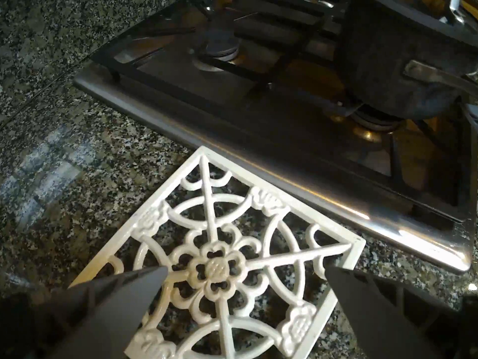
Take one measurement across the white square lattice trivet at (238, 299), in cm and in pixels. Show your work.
True span ≈ 17.1 cm
Endpoints: (125, 223), (311, 349)
Apparent span = sqrt((311 - 125)^2 + (349 - 223)^2) = 225 px
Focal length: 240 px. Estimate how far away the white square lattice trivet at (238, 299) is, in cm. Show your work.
Depth = focal length * true span / apparent span = 240 * 17.1 / 225 = 18.2 cm
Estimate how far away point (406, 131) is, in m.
0.262
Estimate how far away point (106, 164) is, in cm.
24.5
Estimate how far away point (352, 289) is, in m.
0.090
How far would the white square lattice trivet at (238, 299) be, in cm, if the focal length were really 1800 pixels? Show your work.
Depth = focal length * true span / apparent span = 1800 * 17.1 / 225 = 136.8 cm
